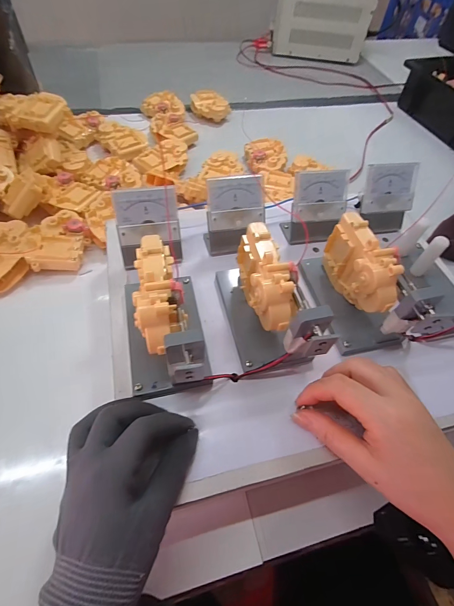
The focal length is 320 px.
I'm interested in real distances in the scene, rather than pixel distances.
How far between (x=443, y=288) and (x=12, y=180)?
582mm

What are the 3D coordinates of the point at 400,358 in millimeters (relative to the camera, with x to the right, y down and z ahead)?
(174, 56, 317)

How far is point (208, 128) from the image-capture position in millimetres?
671

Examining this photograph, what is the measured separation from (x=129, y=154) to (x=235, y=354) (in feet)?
1.43

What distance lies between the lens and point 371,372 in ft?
0.82

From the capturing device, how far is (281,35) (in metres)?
0.90

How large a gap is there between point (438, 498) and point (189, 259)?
299mm

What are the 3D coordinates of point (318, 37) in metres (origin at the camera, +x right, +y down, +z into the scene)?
(0.258, -0.752, 0.893)

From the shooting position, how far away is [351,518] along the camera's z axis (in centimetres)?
28.1

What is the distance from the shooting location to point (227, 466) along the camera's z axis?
24.9 centimetres

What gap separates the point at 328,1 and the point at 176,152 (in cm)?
69.6

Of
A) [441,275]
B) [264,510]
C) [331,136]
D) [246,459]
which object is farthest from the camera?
[331,136]

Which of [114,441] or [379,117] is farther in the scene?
[379,117]

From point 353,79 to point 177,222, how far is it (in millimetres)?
872

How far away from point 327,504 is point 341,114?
2.271ft

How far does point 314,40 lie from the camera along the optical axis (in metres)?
0.90

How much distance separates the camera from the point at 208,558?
10.74 inches

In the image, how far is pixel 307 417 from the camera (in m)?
0.26

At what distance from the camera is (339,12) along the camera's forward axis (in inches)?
33.44

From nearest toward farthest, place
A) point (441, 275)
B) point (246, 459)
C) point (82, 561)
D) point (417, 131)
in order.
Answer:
point (82, 561) < point (246, 459) < point (441, 275) < point (417, 131)

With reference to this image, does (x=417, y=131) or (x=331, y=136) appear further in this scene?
(x=417, y=131)

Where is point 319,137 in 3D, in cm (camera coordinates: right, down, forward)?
(19.7, -35.4, 67.4)
